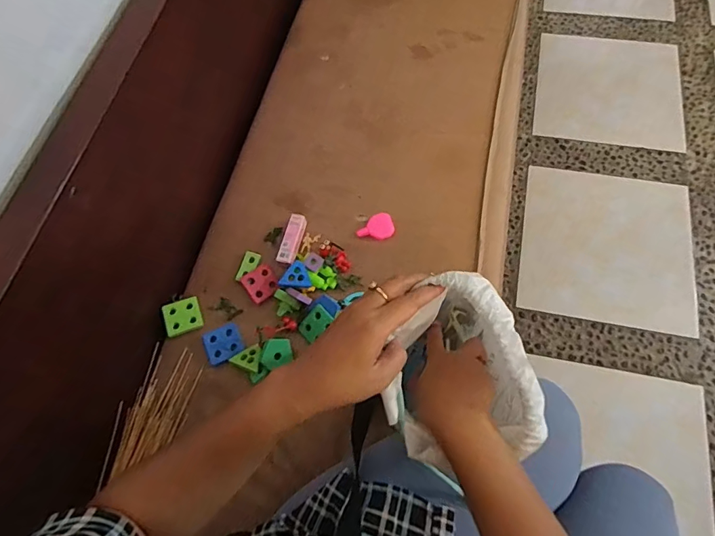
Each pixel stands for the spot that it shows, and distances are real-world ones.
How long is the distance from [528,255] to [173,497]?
936mm

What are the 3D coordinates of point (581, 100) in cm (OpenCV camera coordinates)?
(62.9, -47.1, 119.7)

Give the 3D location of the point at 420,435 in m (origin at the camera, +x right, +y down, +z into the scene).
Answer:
(0.063, 0.161, 0.453)

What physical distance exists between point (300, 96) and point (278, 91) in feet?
0.15

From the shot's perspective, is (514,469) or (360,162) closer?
(514,469)

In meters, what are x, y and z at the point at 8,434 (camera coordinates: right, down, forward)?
(-0.399, 0.188, 0.569)

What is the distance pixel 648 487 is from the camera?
549 mm

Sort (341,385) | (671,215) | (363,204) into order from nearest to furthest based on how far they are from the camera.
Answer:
(341,385), (363,204), (671,215)

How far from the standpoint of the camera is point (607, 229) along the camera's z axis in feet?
3.42

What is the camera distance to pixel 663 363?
0.98 meters

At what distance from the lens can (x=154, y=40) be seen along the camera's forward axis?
0.67 metres

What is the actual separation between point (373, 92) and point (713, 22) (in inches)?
50.84

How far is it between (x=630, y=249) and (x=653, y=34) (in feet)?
2.60

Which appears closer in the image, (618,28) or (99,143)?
(99,143)

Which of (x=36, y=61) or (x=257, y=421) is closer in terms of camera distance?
(x=257, y=421)

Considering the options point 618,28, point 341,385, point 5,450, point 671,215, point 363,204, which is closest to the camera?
point 341,385

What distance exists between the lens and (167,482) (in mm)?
402

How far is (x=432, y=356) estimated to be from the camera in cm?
52.4

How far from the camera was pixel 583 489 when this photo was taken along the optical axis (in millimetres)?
562

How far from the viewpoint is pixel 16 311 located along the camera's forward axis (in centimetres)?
55.0

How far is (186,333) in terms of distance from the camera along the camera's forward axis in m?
0.74

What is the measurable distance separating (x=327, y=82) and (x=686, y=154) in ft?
3.24

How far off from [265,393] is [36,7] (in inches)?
23.57
